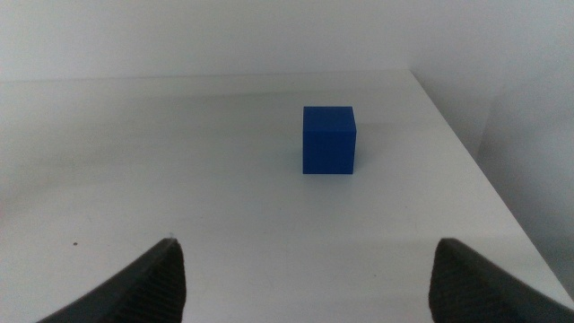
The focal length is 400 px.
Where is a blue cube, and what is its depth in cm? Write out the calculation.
Location: (328, 139)
Endpoints: (329, 107), (329, 173)
Apparent size = 173 - 107 = 66 px
Actual size ≈ 6.5 cm
Depth = focal length * actual size / apparent size = 400 * 6.5 / 66 = 39.4 cm
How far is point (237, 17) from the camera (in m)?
0.56
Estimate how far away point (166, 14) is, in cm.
55.7
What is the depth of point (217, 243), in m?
0.32
